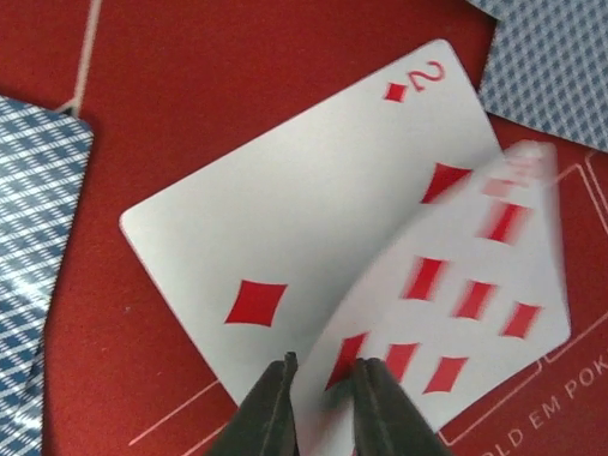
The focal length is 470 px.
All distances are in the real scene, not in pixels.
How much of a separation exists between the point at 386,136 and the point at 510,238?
41mm

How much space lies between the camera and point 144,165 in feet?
0.322

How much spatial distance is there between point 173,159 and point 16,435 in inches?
2.56

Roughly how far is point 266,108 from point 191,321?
1.93 inches

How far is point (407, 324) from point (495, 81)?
0.206 feet

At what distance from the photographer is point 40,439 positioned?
0.098 meters

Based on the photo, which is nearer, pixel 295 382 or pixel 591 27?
pixel 295 382

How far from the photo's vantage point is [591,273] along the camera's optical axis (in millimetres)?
131

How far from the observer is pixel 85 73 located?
0.093 m

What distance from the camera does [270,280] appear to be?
105 millimetres

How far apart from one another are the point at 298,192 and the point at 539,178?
6.4cm

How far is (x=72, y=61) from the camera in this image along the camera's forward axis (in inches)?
3.63

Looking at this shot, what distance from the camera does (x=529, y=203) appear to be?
0.384 feet

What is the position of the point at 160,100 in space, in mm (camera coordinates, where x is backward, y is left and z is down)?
(-97, 30, -26)

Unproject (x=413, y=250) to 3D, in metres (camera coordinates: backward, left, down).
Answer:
(-0.108, -0.025, 0.005)

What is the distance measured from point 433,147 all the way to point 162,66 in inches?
2.49

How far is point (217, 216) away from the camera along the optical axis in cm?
10.2

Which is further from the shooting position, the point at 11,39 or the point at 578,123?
the point at 578,123

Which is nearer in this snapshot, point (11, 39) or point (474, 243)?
point (11, 39)

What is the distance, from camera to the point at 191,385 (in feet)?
0.351

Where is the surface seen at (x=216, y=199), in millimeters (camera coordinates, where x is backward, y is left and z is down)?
(-101, 19, -6)
